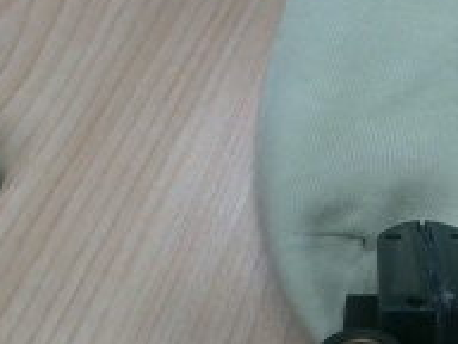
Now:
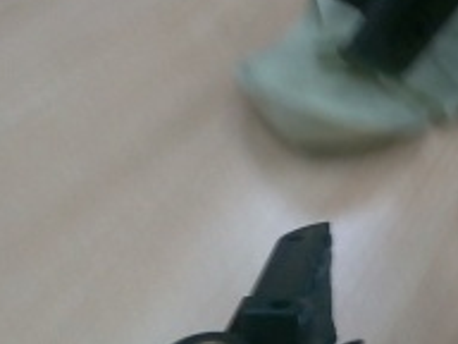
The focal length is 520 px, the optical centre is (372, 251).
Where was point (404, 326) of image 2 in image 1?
[158, 320]
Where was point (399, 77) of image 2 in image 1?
moved
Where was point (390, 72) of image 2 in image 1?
moved
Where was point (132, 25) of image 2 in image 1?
out of view
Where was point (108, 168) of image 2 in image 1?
out of view
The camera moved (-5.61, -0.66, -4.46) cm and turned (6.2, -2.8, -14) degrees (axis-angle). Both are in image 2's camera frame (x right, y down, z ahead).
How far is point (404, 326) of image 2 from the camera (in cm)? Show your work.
Same point in image 1: (158, 320)
Lens distortion: small
Corrected for the turn = (158, 320) rotated by (-6.2, 2.8, 14) degrees = (167, 325)
Shift in x = 167 - 404 = -237 px
Pixels from centre = 167 - 372 = -205 px
Depth = (focal length * move right - pixels from centre * move ahead) / shift = (520 * (-5.61) - (-205) * (-4.46)) / (-237) = (-2917.2 - 914.3) / (-237) = -3831.5 / (-237) = 16.2 cm
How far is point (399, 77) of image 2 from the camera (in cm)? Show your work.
Same point in image 1: it moved, so can't triangulate
Depth: about 21.2 cm
